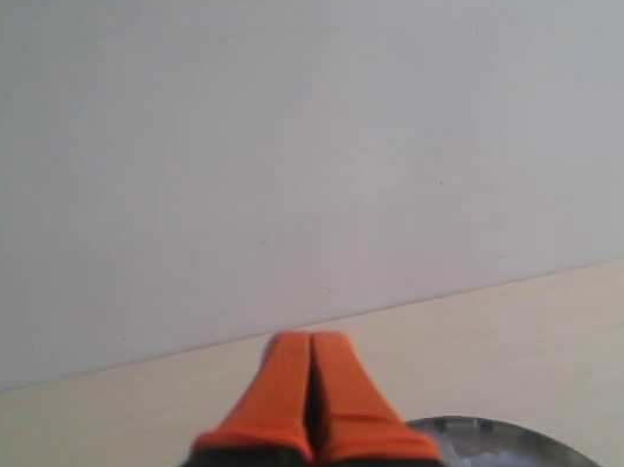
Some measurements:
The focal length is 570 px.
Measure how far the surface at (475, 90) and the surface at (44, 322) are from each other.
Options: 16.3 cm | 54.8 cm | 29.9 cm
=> 54.8 cm
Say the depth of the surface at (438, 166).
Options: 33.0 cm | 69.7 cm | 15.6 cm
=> 69.7 cm
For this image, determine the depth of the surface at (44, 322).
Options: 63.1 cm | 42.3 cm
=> 63.1 cm
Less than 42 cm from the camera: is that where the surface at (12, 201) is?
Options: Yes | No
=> No
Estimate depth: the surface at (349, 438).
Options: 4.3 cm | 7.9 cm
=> 7.9 cm
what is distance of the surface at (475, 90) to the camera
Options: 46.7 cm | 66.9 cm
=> 66.9 cm
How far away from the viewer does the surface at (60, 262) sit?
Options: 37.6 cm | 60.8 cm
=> 60.8 cm
